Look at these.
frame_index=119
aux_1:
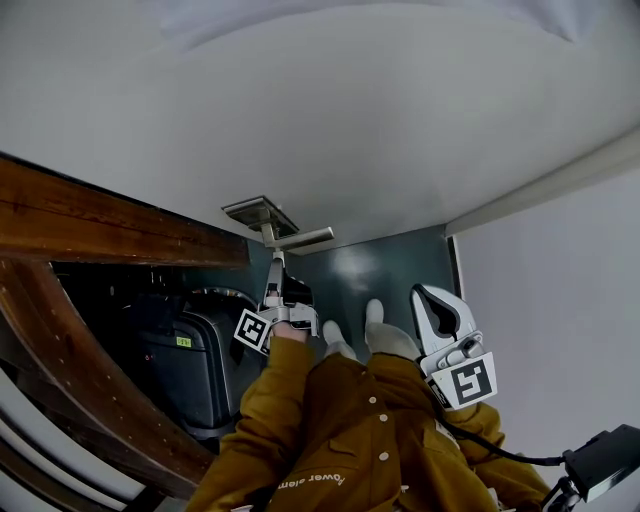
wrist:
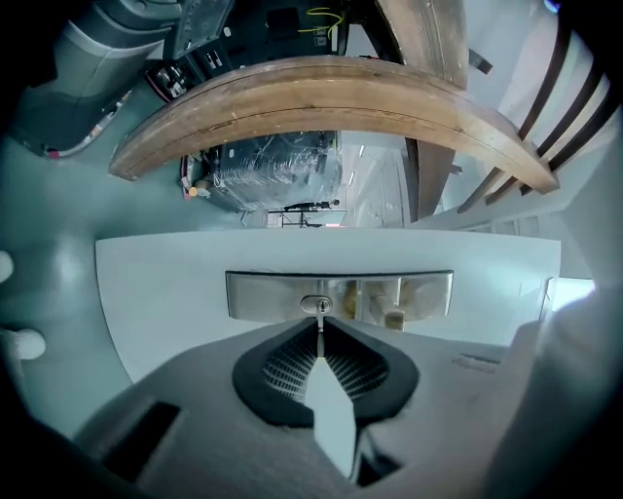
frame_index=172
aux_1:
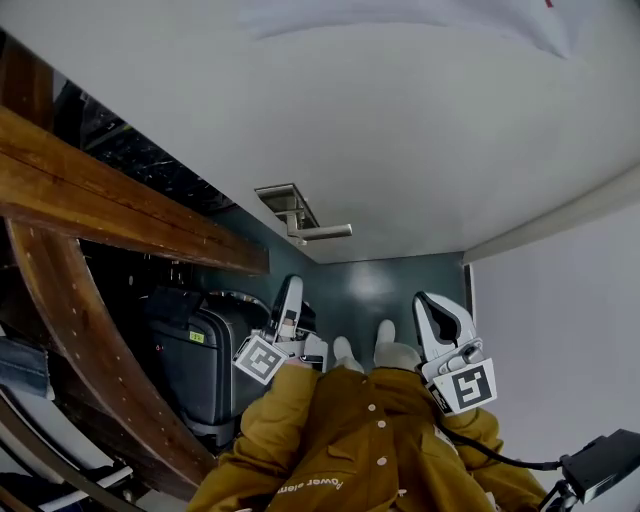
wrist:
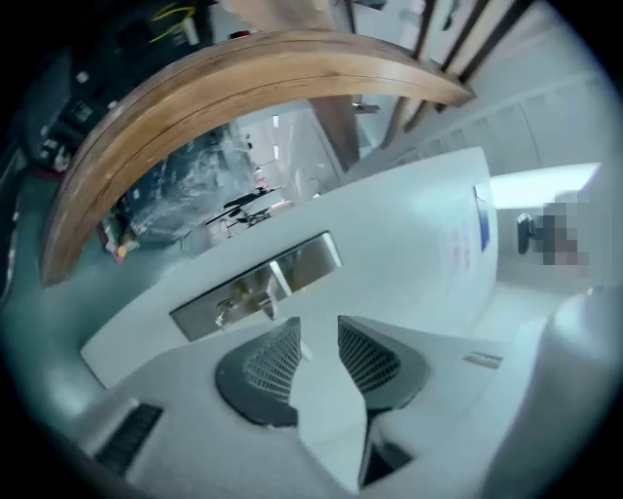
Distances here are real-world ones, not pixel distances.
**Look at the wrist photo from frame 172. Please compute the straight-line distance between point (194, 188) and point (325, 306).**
It comes to 89.9 cm.

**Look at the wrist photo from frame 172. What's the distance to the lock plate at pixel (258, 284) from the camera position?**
Estimated at 20.6 cm.

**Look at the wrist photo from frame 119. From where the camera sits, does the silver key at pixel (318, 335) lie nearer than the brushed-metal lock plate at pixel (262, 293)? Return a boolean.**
true

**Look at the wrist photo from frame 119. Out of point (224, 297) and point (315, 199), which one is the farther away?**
It would be point (315, 199).

